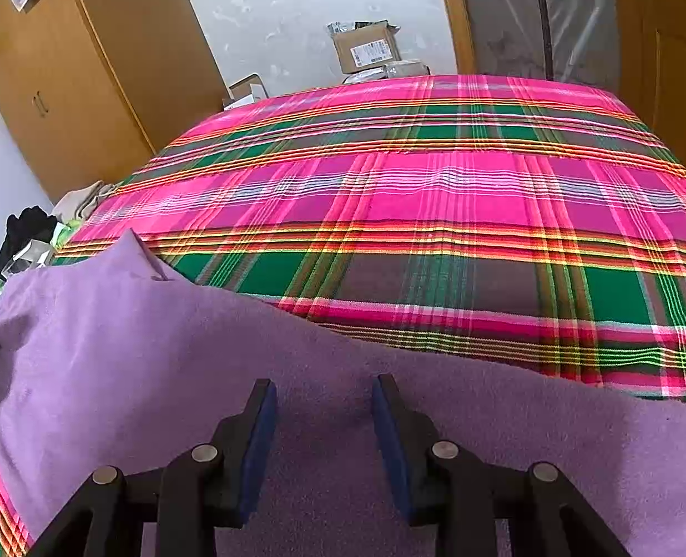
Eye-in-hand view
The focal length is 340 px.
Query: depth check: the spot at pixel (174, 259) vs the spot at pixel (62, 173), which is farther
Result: The spot at pixel (62, 173).
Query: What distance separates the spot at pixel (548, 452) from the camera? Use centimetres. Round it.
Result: 9 cm.
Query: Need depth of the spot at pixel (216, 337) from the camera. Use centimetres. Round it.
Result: 16 cm.
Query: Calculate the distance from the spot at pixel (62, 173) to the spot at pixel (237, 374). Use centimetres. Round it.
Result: 150 cm.
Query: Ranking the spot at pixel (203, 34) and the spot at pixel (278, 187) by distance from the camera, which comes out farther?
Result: The spot at pixel (203, 34).
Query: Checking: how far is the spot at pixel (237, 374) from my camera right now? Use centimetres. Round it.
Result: 14 cm.
